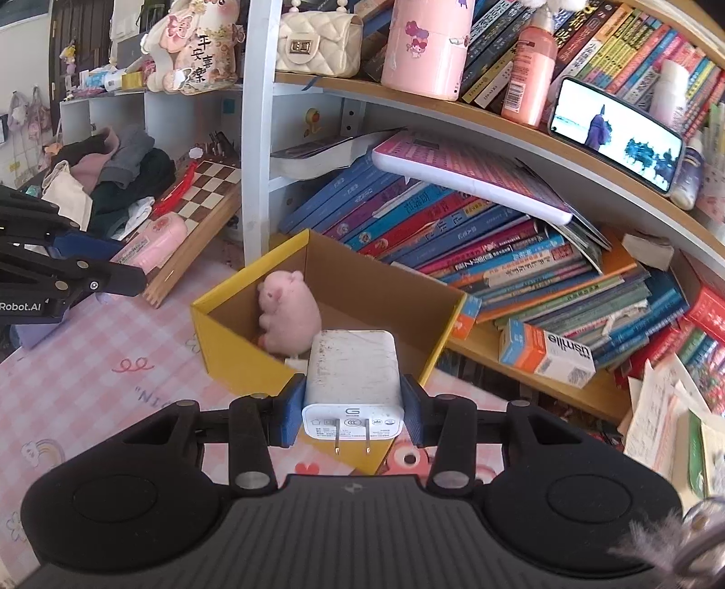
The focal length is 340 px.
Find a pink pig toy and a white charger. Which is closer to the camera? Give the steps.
Pink pig toy: at (290, 317), depth ~ 39.9 cm
White charger: at (353, 376), depth ~ 13.5 cm
Comparison: 13.5 < 39.9
Closer to the camera: white charger
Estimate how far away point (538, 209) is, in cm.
28.7
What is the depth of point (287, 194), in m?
0.55
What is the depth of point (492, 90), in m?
0.32
